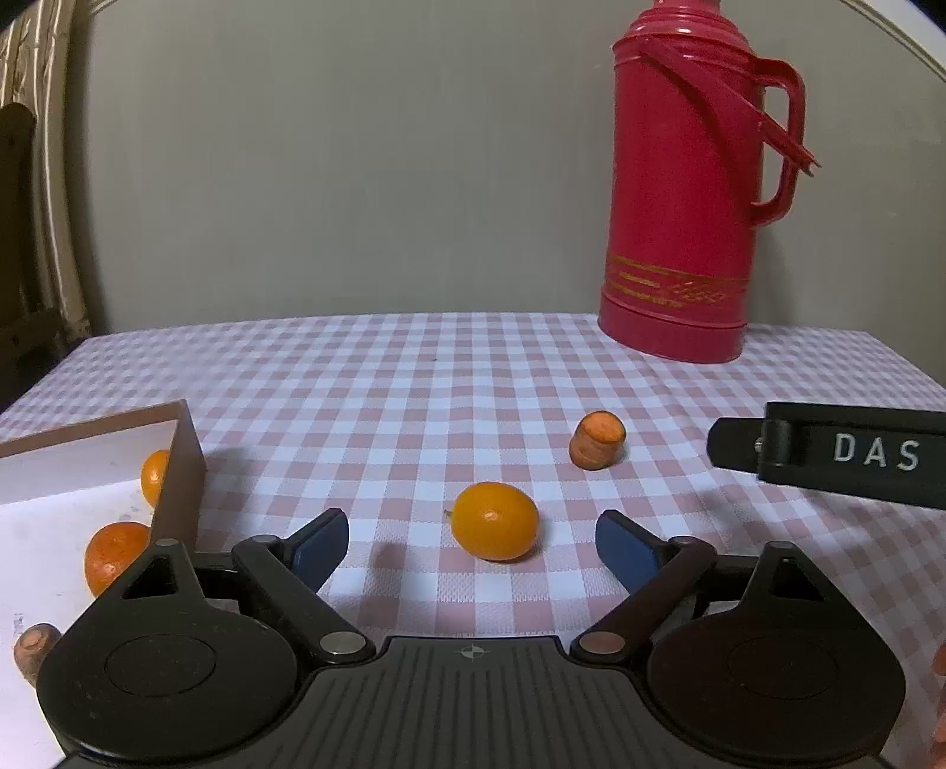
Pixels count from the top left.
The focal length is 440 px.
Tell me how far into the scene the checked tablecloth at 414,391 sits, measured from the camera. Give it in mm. 309
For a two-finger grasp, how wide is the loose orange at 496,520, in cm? 3.7
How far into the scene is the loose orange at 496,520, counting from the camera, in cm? 16.8
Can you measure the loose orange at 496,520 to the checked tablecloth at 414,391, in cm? 16.0
